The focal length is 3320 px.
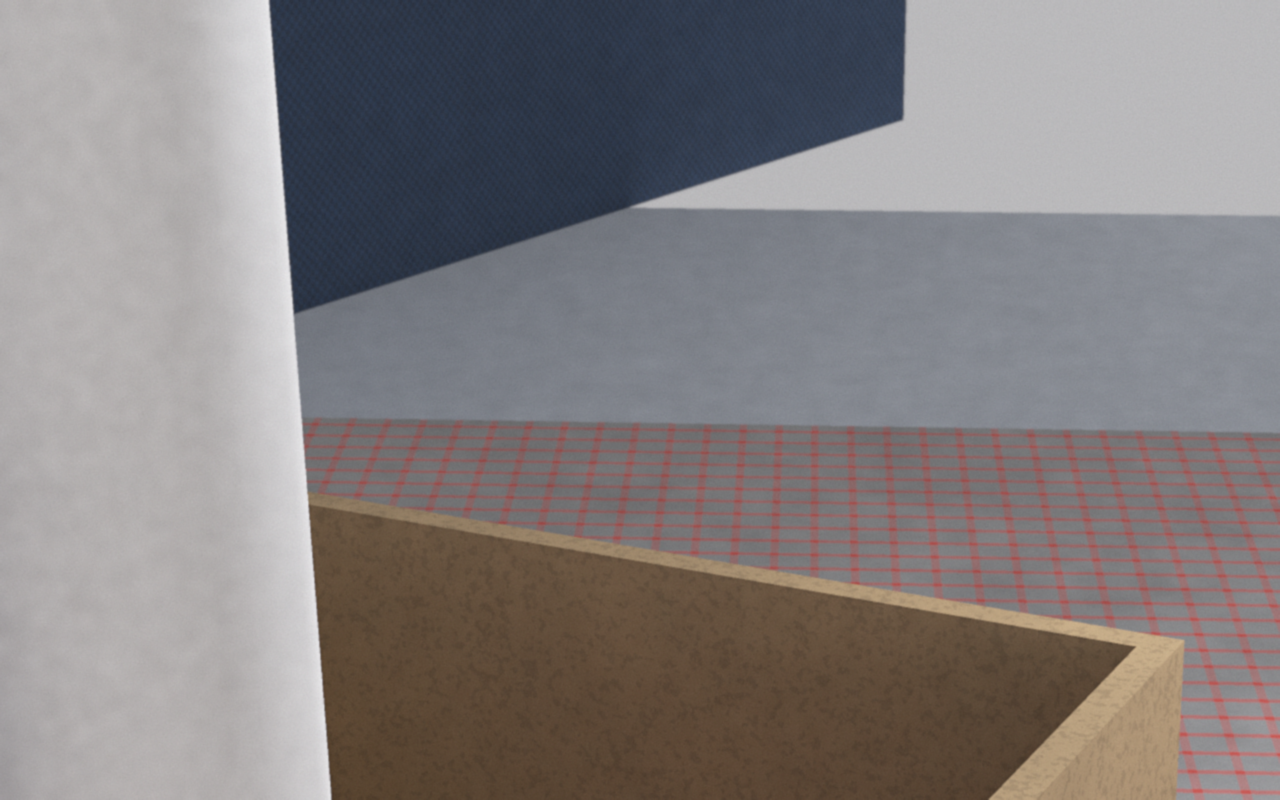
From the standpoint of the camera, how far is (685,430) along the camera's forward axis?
6.179ft

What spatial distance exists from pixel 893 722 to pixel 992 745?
37mm

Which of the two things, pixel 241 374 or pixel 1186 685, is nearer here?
pixel 241 374

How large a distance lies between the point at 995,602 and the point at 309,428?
45.5 centimetres

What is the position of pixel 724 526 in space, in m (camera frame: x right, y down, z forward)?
(0.044, 0.066, 1.728)

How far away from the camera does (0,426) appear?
0.70 metres

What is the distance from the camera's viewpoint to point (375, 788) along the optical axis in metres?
1.26

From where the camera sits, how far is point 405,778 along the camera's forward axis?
1.26 metres

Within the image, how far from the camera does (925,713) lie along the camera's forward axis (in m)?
1.15

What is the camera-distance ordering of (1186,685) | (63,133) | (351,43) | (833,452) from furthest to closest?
(351,43) → (833,452) → (1186,685) → (63,133)

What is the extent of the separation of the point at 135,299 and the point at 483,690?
554 mm

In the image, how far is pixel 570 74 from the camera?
537.3 centimetres

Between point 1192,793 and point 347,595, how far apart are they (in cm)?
39.0

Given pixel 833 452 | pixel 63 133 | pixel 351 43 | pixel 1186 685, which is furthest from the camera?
pixel 351 43

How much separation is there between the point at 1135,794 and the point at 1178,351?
3729mm

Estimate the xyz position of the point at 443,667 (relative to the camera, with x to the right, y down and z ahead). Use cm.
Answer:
(-7.3, 9.9, 123.4)

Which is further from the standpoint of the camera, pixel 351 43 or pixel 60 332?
pixel 351 43

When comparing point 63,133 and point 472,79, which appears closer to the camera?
point 63,133

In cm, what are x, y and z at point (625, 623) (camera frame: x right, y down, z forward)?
(-0.5, 8.0, 119.3)

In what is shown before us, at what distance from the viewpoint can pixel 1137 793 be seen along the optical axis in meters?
1.08

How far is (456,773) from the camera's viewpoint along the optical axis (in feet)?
4.08

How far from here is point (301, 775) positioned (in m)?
0.74

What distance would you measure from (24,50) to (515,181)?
4.64 meters
